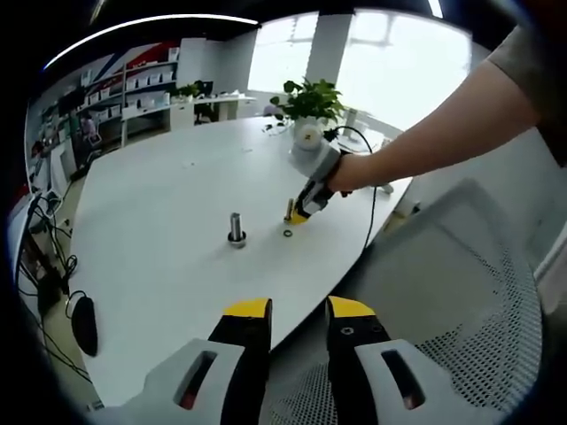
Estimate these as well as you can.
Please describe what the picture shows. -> A wide-angle view shows a person's arm holding a gripper device over small metal parts on a white table, with a leafy potted plant and shelves in the background and another gripper's yellow-tipped fingers in the foreground.
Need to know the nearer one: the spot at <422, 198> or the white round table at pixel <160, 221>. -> It's the white round table at pixel <160, 221>.
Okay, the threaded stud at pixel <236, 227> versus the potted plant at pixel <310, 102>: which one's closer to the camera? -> Looks like the threaded stud.
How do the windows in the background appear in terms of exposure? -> The windows appear overexposed and bright white.
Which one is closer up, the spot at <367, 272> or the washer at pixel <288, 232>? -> The spot at <367, 272> sits closer.
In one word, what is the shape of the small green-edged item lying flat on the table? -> Ring
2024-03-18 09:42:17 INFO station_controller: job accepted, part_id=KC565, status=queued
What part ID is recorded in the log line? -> The part ID is KC565.
